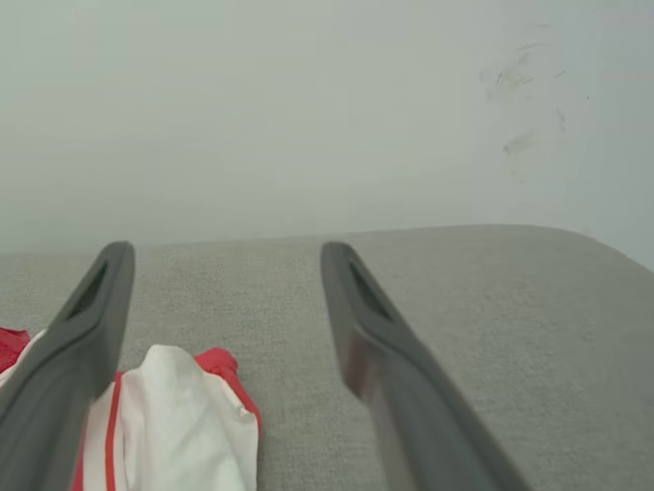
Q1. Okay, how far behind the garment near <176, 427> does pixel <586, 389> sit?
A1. Subtracting the depth of the garment near <176, 427> from that of pixel <586, 389> gives 112 mm.

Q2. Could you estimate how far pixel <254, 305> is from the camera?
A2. The z-distance from the camera to pixel <254, 305> is 353 mm.

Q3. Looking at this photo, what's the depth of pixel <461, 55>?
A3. Pixel <461, 55> appears at a camera distance of 608 mm.

